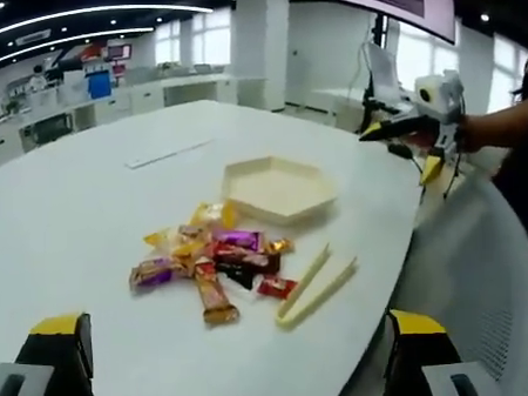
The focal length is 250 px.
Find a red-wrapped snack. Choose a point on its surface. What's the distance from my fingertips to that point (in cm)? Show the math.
Where the fingertips would meet: pixel (229, 305), depth ≈ 12.4 cm
Red-wrapped snack: pixel (277, 287), depth ≈ 26.9 cm
Ahead = object depth - fingertip depth = 26.9 - 12.4 = 14.5 cm
Right of the fingertips ≈ 5.1 cm
Down from the fingertips ≈ 3.7 cm
Total distance = √(ahead² + right² + down²) = √(14.5² + 5.1² + 3.7²) = 15.8 cm
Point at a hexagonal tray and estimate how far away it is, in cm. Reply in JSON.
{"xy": [279, 190], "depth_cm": 46.6}
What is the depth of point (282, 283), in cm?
27.3
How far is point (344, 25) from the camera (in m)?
3.276
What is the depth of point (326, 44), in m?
3.674
